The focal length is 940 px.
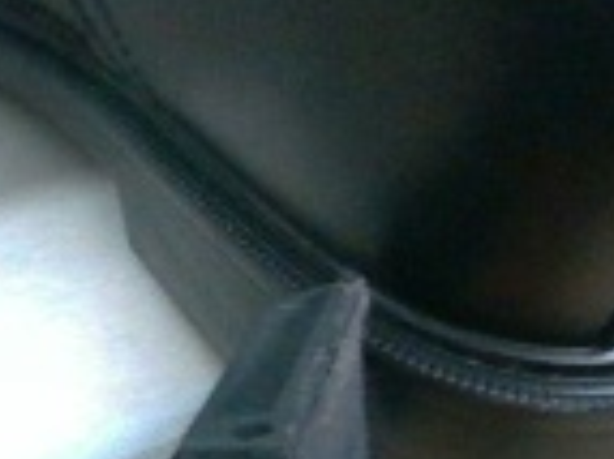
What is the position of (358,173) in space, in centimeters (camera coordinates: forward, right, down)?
(9.5, 0.5, -0.5)

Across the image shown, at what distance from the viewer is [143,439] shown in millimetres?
142

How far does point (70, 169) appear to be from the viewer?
17.8cm

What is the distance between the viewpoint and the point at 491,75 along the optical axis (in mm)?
93

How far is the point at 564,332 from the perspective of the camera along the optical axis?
93 mm

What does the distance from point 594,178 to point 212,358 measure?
0.247 feet

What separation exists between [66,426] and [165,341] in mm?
20

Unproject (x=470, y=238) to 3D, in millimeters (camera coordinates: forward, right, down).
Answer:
(93, 16, 1)

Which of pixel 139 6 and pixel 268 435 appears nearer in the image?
pixel 268 435

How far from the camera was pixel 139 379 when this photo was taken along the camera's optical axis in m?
0.15

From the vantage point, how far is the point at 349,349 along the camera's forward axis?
0.294 ft

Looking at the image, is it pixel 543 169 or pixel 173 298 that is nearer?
pixel 543 169

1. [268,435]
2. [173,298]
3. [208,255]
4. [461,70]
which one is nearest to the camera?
[268,435]

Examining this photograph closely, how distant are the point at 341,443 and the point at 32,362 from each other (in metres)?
0.08

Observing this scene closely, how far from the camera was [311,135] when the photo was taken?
98 mm

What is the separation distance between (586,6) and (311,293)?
0.129ft

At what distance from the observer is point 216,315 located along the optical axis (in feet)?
0.45

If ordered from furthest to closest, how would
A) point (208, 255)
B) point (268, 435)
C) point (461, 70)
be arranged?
1. point (208, 255)
2. point (461, 70)
3. point (268, 435)

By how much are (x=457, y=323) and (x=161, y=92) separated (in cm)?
5.1

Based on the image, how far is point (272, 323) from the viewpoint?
92 millimetres

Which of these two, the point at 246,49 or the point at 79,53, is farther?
the point at 79,53

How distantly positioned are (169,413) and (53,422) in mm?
17

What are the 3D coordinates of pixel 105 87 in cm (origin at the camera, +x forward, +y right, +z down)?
(14.1, -2.8, -2.0)
